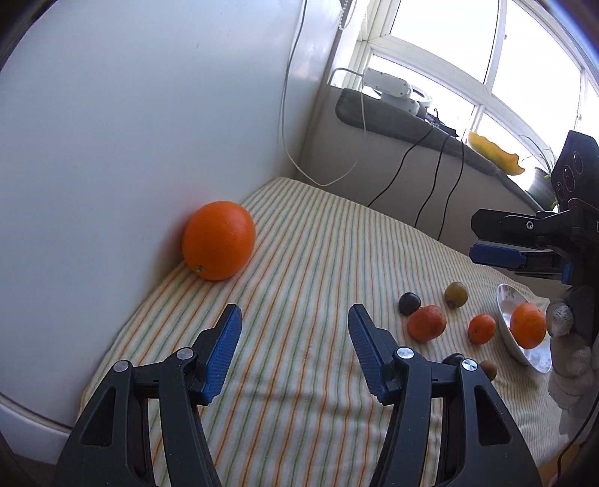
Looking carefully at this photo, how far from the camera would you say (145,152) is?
10.5 cm

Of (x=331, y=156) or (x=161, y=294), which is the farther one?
(x=331, y=156)

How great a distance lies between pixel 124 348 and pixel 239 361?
3.36 inches

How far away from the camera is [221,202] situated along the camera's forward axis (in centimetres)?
18.5

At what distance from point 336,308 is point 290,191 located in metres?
0.212

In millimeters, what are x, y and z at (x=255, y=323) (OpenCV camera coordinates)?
(-30, 57, 166)

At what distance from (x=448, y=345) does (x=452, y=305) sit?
0.199ft

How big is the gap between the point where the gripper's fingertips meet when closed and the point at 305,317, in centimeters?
5.6

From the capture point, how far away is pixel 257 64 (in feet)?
0.548

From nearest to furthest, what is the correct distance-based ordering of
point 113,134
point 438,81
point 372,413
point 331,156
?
point 113,134 → point 372,413 → point 331,156 → point 438,81

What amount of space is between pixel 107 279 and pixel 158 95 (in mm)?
114

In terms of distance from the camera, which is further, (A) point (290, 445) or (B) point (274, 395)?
(B) point (274, 395)

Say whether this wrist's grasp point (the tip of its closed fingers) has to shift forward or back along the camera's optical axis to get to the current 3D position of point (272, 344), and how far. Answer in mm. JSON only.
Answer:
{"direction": "forward", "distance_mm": 26}

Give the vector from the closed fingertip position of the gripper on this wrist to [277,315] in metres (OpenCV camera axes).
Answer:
(-0.013, 0.019, 0.046)

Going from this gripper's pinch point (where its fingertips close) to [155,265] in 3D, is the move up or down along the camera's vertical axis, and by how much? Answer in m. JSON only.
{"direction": "up", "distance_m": 0.021}

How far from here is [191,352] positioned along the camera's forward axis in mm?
75

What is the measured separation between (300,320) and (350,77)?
55.1 cm

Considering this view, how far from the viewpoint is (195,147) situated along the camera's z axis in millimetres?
152

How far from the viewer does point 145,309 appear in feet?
0.481

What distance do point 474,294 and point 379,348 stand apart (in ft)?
1.034

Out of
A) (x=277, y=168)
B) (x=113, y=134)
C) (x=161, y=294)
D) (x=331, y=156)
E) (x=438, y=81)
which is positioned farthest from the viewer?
(x=438, y=81)

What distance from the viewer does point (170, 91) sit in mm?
98

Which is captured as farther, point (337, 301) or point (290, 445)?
point (337, 301)

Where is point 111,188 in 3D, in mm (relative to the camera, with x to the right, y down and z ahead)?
(-98, -32, 91)

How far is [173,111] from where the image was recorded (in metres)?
0.110

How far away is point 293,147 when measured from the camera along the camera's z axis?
422 mm

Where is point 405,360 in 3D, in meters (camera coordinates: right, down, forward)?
(0.038, 0.039, 0.066)
